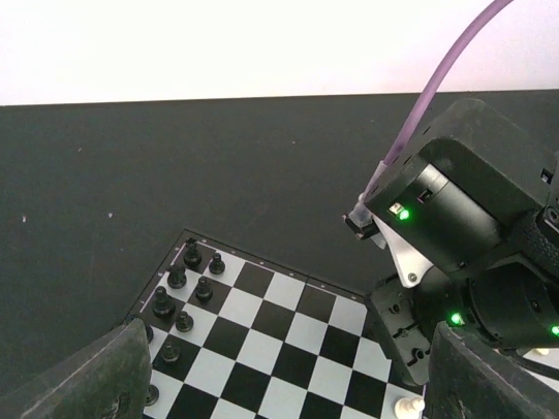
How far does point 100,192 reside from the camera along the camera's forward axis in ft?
1.51

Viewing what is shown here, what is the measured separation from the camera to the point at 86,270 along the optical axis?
39.7 centimetres

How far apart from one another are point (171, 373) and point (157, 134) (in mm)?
315

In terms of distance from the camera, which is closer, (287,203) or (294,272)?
(294,272)

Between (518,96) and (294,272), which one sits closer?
(294,272)

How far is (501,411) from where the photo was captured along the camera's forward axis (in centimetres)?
6.3

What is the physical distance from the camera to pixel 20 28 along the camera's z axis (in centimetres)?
49.1

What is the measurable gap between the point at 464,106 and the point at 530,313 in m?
0.10

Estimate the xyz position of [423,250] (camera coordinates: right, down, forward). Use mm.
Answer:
(68, 19, 191)

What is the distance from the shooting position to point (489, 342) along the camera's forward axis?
208 millimetres

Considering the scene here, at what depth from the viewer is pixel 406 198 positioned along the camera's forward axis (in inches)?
6.99

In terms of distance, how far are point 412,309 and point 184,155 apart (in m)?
0.35

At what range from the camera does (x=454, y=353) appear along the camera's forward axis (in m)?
0.08

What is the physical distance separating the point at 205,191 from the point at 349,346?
23.9 cm

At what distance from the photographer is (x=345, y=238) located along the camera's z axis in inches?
17.99

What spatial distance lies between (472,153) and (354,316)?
0.841ft

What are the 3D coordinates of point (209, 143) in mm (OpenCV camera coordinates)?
(-92, -86, 532)

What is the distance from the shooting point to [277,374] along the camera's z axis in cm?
34.0

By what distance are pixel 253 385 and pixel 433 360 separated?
0.27 m

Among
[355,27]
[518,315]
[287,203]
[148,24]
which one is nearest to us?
[518,315]

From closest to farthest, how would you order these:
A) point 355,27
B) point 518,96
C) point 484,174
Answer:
point 484,174, point 355,27, point 518,96

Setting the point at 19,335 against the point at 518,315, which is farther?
the point at 19,335

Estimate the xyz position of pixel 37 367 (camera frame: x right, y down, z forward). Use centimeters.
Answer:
(-20.0, 13.1, 33.7)
